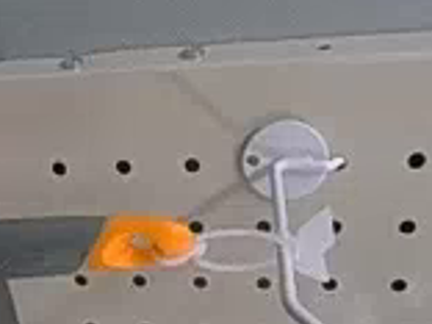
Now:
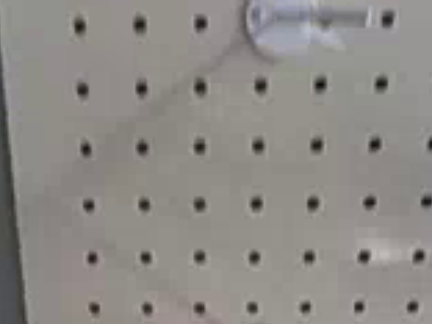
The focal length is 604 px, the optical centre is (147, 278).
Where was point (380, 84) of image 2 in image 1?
[406, 227]
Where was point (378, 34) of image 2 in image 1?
[402, 177]
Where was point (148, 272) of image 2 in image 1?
out of view
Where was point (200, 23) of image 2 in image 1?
[192, 166]
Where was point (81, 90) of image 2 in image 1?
hidden
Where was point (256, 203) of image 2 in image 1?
out of view
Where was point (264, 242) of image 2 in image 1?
out of view
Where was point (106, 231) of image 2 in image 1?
out of view
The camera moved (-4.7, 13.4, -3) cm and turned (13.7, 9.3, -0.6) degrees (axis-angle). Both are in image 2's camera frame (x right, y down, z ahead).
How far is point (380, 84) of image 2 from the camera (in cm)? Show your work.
Match in image 1: (406, 227)
Lens distortion: small
With the camera's turn undone = (406, 227) rotated by (-13.7, -9.3, 0.6) degrees = (298, 374)
Disparity in y = 374 - 84 = 290 px
Pixels from centre = 374 - 278 = 96 px
Depth = (focal length × move down - pixels from centre × move ahead) / disparity = (604 × 13.4 - 96 × (-3)) / 290 = (8093.6 - (-288)) / 290 = 8381.6 / 290 = 28.9 cm
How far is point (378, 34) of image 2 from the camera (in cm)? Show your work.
Match in image 1: (402, 177)
Lens distortion: small
With the camera's turn undone = (402, 177) rotated by (-13.7, -9.3, 0.6) degrees = (291, 326)
Disparity in y = 326 - 34 = 292 px
Pixels from centre = 326 - 278 = 48 px
Depth = (focal length × move down - pixels from centre × move ahead) / disparity = (604 × 13.4 - 48 × (-3)) / 292 = (8093.6 - (-144)) / 292 = 8237.6 / 292 = 28.2 cm
